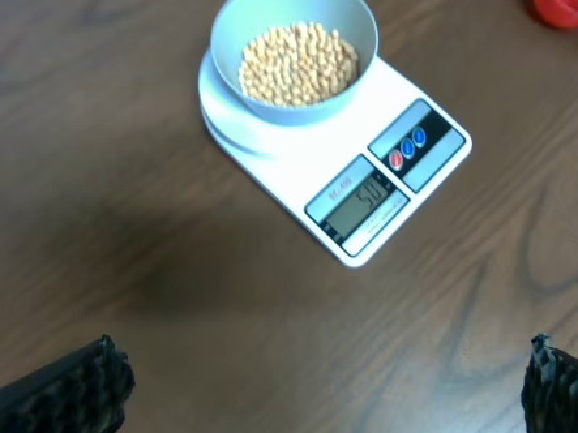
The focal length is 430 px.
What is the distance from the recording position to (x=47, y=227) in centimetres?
36.8

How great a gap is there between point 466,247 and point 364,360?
0.397 feet

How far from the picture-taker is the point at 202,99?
1.138 feet

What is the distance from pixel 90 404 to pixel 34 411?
0.055 ft

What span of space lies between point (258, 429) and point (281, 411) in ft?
0.064

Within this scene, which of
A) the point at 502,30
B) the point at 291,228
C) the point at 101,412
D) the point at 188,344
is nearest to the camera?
the point at 101,412

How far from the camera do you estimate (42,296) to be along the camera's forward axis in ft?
1.145

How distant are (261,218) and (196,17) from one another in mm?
223

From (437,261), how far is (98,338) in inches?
10.61

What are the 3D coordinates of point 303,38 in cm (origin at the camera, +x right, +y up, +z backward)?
(1.2, 14.5, -34.7)

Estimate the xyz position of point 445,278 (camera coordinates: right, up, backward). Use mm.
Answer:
(123, -49, -323)

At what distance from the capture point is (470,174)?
349 millimetres

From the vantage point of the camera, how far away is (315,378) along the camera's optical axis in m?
0.309

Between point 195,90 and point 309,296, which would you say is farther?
point 195,90

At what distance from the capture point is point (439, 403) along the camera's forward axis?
0.967 ft

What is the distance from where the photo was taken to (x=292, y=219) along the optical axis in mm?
350

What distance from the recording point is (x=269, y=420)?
30.3cm

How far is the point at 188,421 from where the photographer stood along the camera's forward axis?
0.308m

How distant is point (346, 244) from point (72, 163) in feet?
0.819

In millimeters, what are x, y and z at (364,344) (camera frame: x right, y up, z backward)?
(57, -96, -313)

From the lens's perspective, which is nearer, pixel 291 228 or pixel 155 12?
pixel 291 228

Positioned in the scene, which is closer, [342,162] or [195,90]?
[342,162]

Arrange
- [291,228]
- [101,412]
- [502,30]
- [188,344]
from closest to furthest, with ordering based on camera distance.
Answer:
[101,412] → [188,344] → [291,228] → [502,30]
